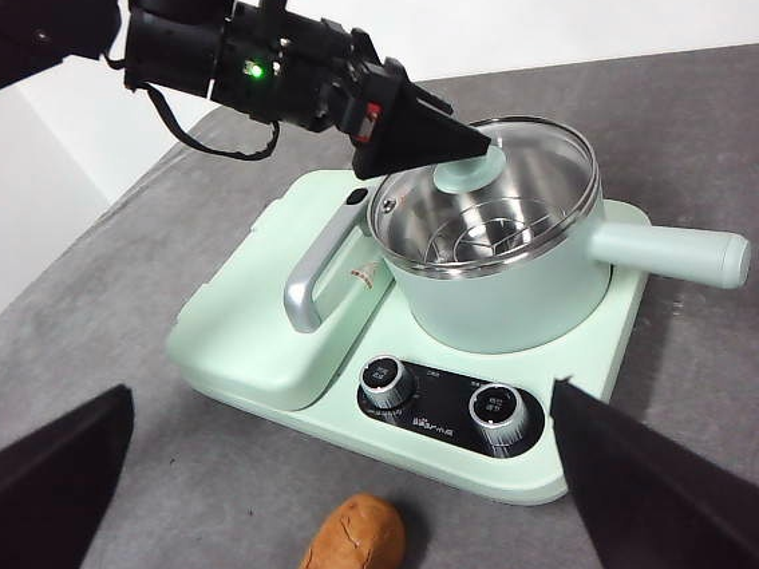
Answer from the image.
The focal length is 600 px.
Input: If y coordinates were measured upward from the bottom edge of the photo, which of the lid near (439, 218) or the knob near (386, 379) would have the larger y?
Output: the lid
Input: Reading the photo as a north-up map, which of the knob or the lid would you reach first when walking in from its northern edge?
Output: the lid
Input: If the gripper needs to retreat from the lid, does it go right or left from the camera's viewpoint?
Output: left
